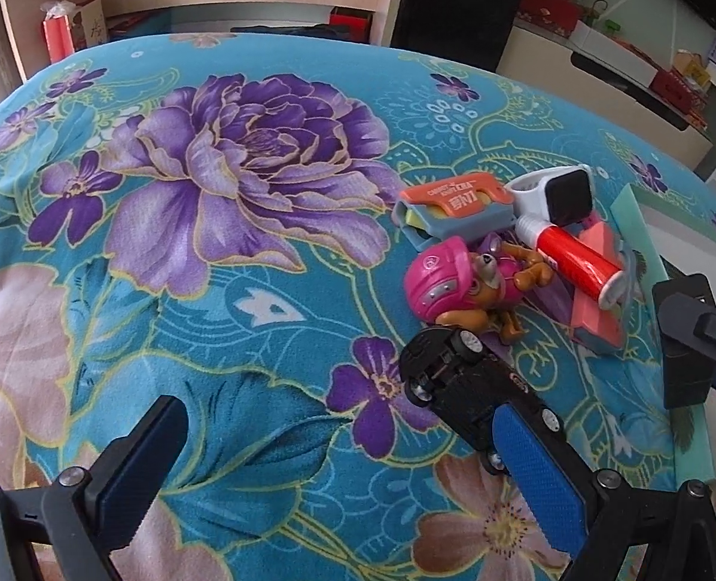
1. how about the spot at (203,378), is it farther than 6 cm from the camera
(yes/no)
yes
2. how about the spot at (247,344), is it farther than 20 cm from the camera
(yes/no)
no
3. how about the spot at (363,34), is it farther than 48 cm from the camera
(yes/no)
yes
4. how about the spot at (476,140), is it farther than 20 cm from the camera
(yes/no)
yes
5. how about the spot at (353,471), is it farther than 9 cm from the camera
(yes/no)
yes
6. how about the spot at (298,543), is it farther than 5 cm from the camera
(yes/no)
yes
